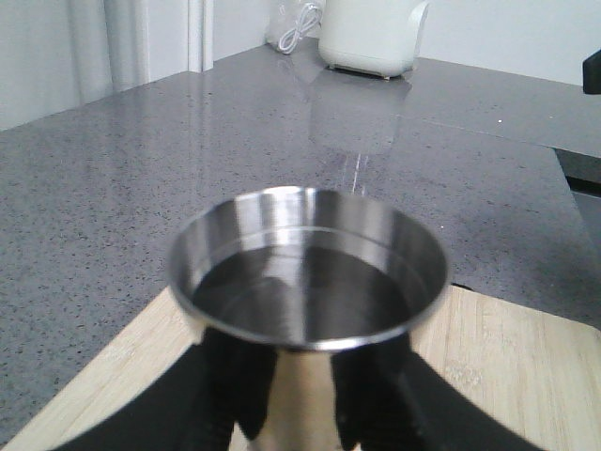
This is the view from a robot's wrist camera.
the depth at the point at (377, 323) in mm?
100 mm
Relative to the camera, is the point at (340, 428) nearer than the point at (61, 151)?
yes
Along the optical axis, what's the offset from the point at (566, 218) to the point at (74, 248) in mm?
-162 mm
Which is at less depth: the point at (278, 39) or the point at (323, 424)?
the point at (323, 424)
